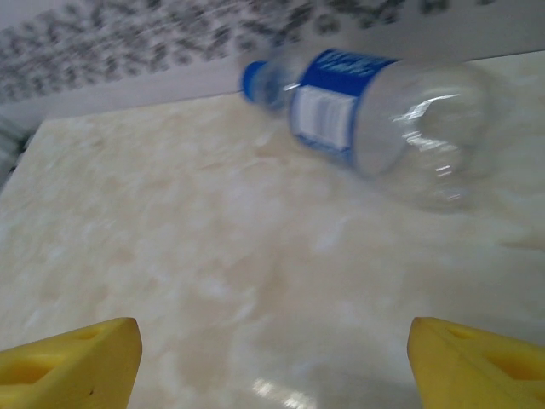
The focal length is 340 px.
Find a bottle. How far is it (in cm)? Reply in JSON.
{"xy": [405, 123], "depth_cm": 13.9}
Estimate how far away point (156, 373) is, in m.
0.202
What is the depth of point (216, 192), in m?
0.243
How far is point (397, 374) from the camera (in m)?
0.149
